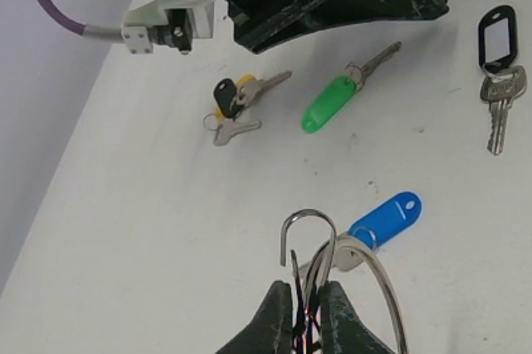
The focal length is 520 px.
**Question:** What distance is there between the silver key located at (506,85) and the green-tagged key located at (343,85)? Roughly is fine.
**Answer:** 5 inches

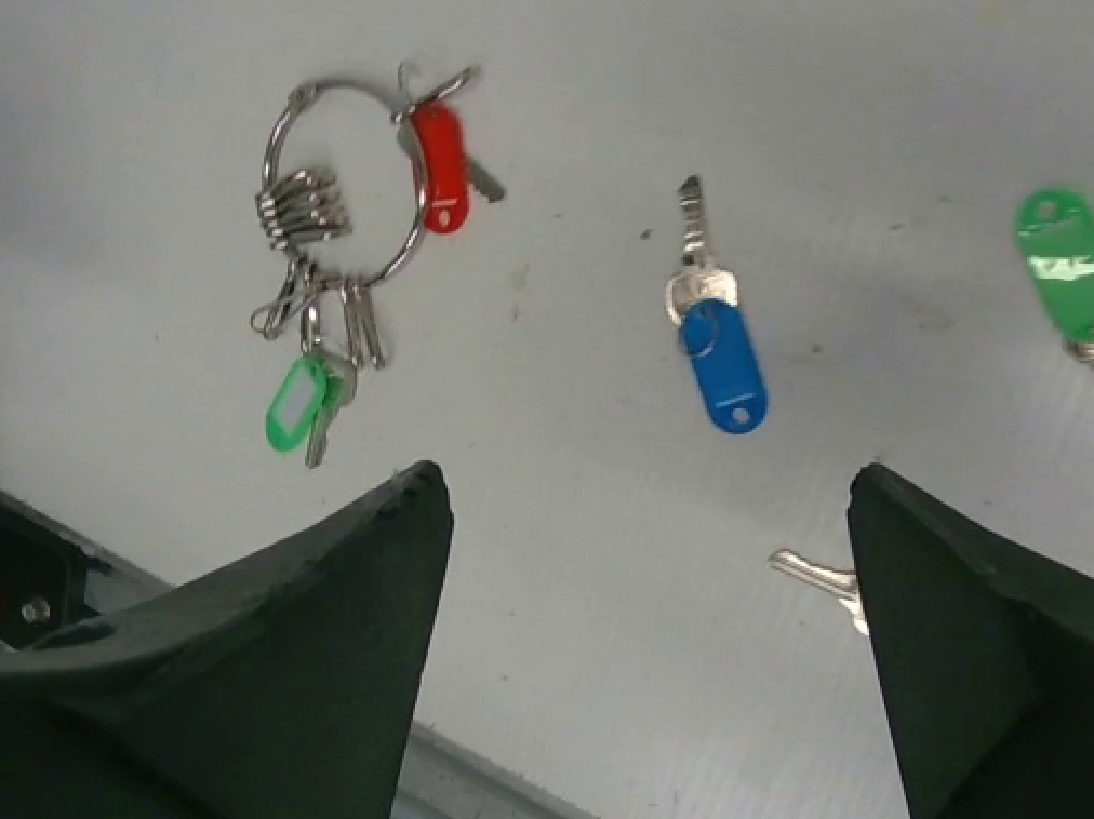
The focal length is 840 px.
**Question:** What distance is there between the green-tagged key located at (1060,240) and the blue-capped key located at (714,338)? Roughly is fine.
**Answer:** 4 inches

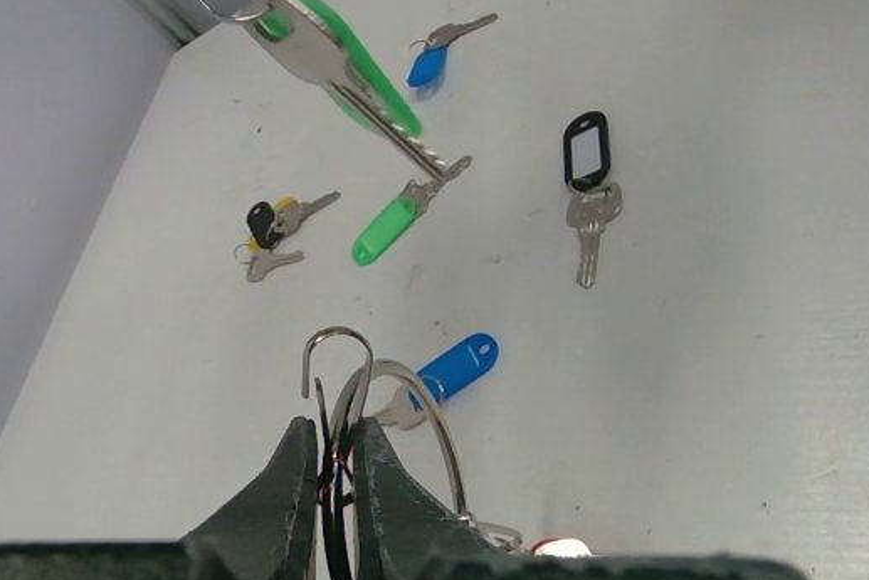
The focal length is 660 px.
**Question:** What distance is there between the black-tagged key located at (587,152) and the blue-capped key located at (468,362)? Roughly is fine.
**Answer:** 5 inches

